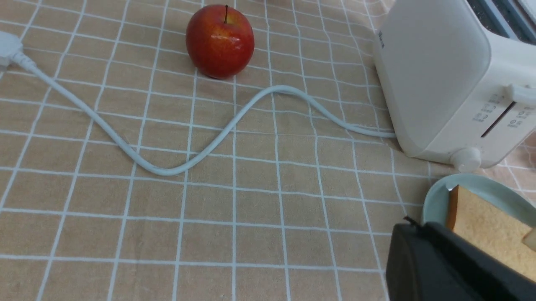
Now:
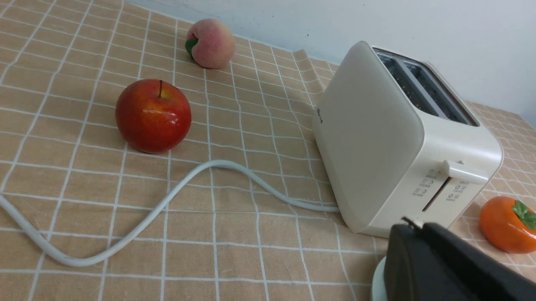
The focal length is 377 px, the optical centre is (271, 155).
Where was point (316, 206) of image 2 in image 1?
[373, 131]
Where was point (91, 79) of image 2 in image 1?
[160, 6]
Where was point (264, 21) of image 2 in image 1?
out of view
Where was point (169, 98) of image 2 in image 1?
[234, 23]
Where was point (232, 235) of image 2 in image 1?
[292, 155]
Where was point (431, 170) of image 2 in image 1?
[495, 95]
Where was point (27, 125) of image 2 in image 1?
[109, 51]
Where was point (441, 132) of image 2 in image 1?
[511, 55]
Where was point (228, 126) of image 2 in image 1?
[287, 52]
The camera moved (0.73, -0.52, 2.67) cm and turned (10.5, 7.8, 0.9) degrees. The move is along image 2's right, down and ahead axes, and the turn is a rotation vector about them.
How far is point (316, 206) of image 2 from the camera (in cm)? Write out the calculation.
Same point in image 1: (373, 131)
Lens distortion: small
Corrected for the turn = (373, 131) rotated by (-10.5, -7.8, -0.9) degrees = (320, 199)
Parallax in y = 199 - 206 = -7 px, too small to triangulate
Estimated depth: about 46.7 cm
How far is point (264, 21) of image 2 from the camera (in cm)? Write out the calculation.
Same point in image 1: out of view, so can't triangulate
Estimated depth: about 78.0 cm
